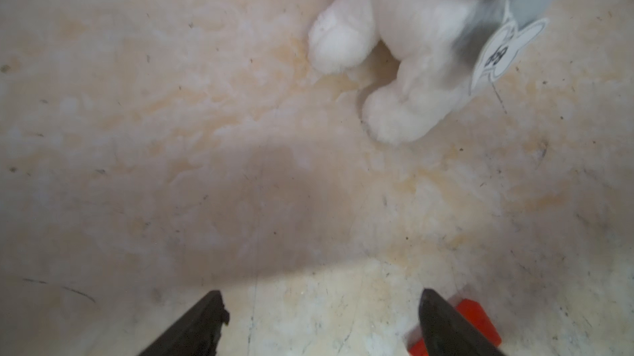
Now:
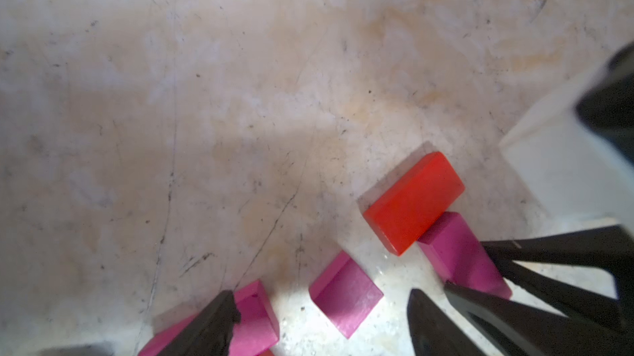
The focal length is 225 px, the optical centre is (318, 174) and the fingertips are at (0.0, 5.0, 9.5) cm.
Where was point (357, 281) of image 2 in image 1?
out of view
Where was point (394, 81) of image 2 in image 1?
[426, 228]
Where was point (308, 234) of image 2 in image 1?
out of view
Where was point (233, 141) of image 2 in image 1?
[300, 287]
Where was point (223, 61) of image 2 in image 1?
[293, 220]
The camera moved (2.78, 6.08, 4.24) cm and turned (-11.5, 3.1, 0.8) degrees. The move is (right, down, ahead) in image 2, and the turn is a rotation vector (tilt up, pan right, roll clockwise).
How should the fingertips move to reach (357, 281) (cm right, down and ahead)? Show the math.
Match in image 1: out of view, so can't triangulate
Depth ≈ 12.6 cm
Right of the camera ≈ 2.2 cm
Down from the camera ≈ 5.6 cm
Offset = (right, down, depth) - fingertips = (2.2, 5.6, 12.6) - (0.0, 5.0, 9.5) = (2.2, 0.6, 3.1) cm
Would the fingertips close on that exact spot? no
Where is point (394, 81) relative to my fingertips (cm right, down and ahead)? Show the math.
Match in image 1: (426, 228)
Lens distortion: small, but non-square pixels can throw off triangulation
Depth ≈ 15.2 cm
Right of the camera ≈ 5.1 cm
Down from the camera ≈ -5.9 cm
Offset = (right, down, depth) - fingertips = (5.1, -5.9, 15.2) - (0.0, 5.0, 9.5) = (5.1, -10.9, 5.7) cm
Would the fingertips close on that exact spot? no
